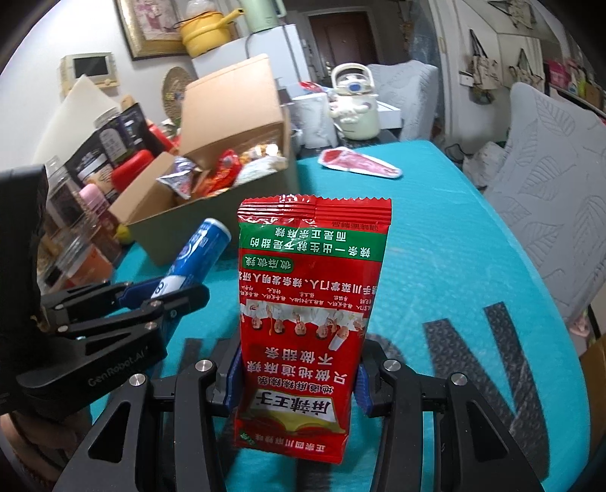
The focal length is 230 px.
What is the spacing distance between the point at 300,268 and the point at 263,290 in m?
0.02

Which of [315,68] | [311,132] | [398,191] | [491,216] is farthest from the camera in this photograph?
[315,68]

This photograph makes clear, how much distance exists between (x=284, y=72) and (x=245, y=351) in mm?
1116

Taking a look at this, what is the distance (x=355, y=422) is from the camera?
127 mm

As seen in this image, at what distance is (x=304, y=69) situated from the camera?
78.9 cm

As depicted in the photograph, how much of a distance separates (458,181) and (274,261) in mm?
319

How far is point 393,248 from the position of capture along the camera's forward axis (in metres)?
0.23

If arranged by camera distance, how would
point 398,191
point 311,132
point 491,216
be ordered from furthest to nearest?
point 311,132 > point 398,191 > point 491,216

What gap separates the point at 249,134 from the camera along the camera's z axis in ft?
1.29

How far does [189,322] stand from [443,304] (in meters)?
0.25

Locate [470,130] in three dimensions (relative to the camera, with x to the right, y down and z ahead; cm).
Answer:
(143.4, -106.1, 132.9)

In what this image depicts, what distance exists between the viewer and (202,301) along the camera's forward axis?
151 mm

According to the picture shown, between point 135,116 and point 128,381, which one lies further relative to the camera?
point 135,116

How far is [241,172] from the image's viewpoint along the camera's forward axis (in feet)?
1.07

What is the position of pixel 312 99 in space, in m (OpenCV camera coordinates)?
(0.032, -0.346, 0.423)

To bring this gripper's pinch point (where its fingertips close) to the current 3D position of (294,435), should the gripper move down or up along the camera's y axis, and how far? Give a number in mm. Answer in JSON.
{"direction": "down", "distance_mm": 42}

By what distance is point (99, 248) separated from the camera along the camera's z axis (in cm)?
31.7

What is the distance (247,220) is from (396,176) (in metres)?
0.30

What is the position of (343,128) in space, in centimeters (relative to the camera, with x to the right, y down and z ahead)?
(10.5, -30.0, 47.4)

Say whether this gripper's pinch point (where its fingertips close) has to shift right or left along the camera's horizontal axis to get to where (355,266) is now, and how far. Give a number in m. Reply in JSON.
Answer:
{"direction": "right", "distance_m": 0.018}

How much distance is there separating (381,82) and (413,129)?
0.32 metres

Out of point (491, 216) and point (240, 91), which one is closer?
point (491, 216)

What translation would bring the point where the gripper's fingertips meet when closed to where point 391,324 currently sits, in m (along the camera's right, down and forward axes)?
(0.074, 0.017, 0.043)

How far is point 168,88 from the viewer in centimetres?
50.6

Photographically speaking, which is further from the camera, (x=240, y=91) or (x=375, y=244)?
(x=240, y=91)

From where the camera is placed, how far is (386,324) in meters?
0.17

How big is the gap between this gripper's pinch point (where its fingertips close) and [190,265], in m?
0.09
